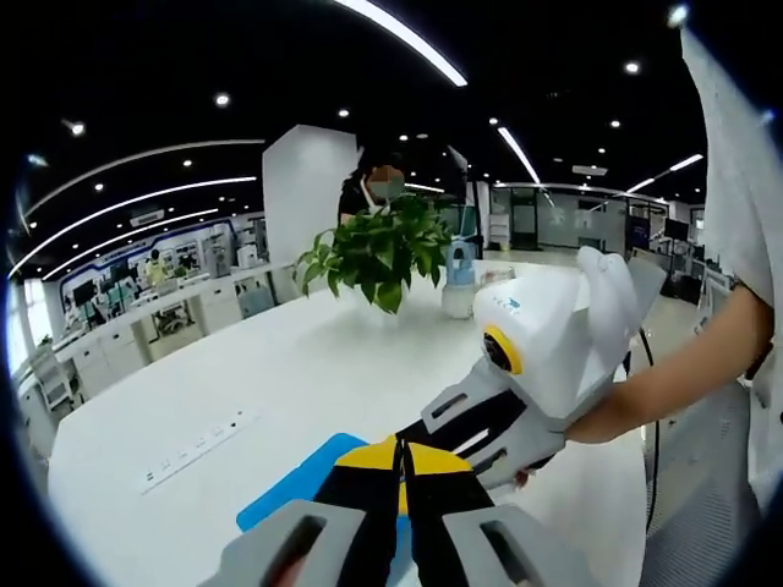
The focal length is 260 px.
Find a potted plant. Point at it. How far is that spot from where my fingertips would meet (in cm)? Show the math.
Where the fingertips would meet: at (410, 435), depth ≈ 11.6 cm
Potted plant: at (376, 250), depth ≈ 53.1 cm
Forward = object depth - fingertip depth = 53.1 - 11.6 = 41.5 cm
Right of the fingertips ≈ -6.1 cm
Down from the fingertips ≈ -19.4 cm
Distance = √(forward² + right² + down²) = √(41.5² + (-6.1)² + (-19.4)²) = 46.2 cm
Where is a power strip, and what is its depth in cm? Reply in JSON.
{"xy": [224, 431], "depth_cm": 32.7}
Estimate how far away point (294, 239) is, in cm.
290.5
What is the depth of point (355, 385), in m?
0.454
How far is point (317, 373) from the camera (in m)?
0.497
